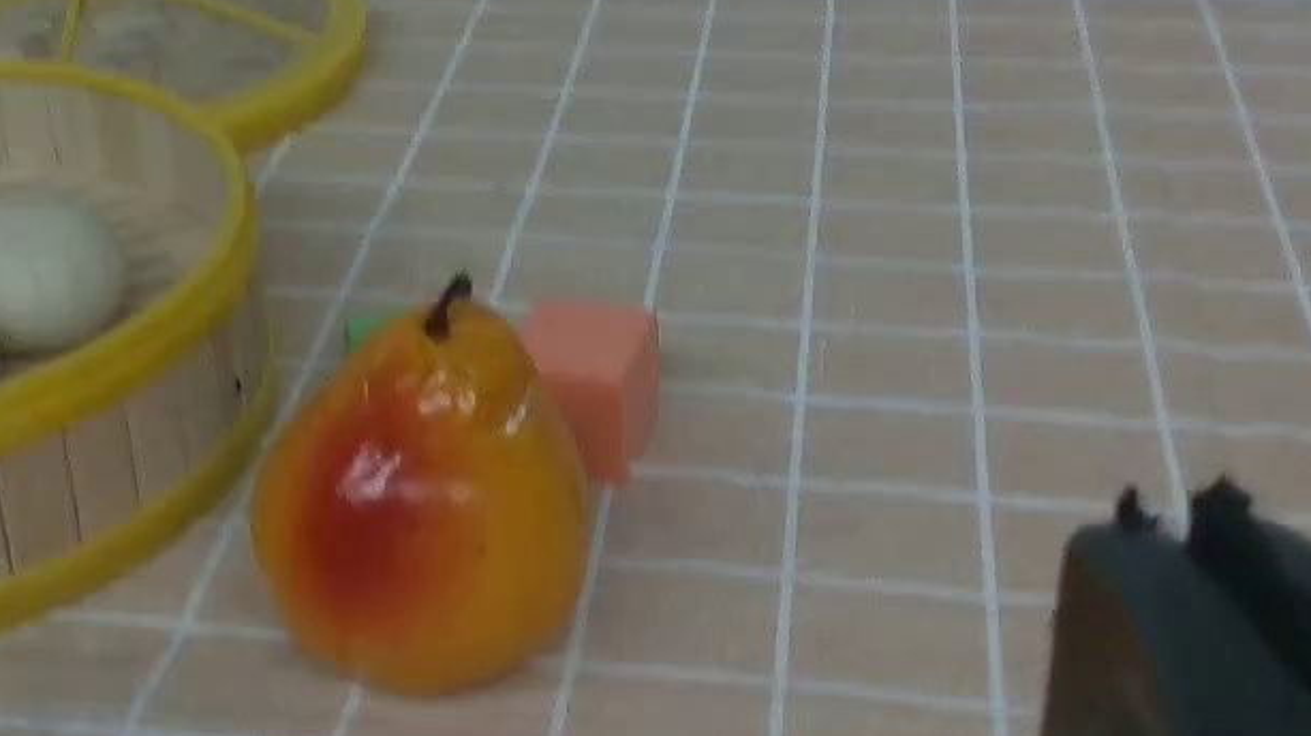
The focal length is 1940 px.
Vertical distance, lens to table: 32.3cm
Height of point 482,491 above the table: 6.0cm
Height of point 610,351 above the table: 3.5cm
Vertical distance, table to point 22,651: 0.0cm
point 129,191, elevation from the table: 2.9cm
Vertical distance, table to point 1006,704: 0.0cm
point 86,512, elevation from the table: 2.3cm
